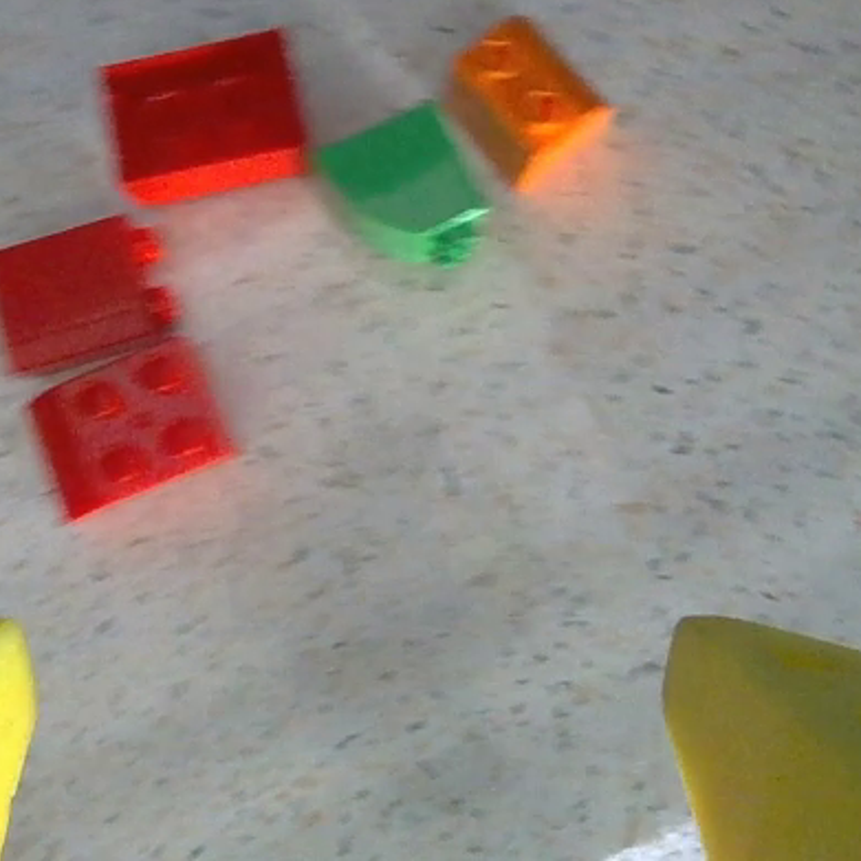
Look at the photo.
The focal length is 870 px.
I want to touch the orange lego at column 529, row 111. How should I move, in my own frame (centimetres)?
4.3 cm right; 3.2 cm up; 13.2 cm forward
Along the approach direction, how far must the gripper still advance to reach the long red lego at column 78, row 300 (centimetres)?
12.8 cm
How far laterally do the gripper fingers have to travel to be aligned with the long red lego at column 78, row 300 (centimetres)?
6.5 cm left
